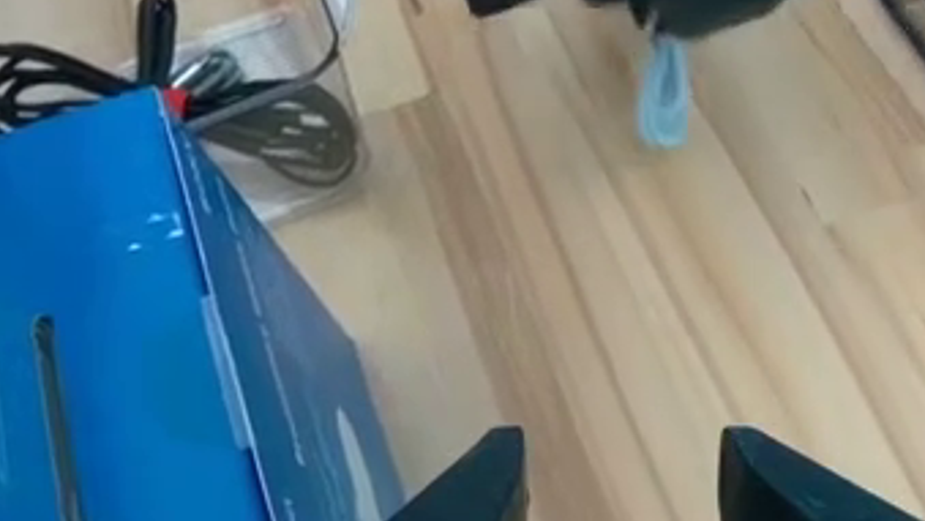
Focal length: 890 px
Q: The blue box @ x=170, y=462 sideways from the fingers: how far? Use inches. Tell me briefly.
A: I'd say 3.5 inches to the left.
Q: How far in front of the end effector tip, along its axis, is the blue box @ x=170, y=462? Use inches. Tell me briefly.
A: Something like 2.5 inches.
